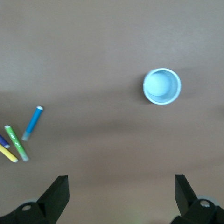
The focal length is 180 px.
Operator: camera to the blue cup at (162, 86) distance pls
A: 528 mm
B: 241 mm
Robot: A
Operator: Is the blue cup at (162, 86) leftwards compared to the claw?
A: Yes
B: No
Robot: B
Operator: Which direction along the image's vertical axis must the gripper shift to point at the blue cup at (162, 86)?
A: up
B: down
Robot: A
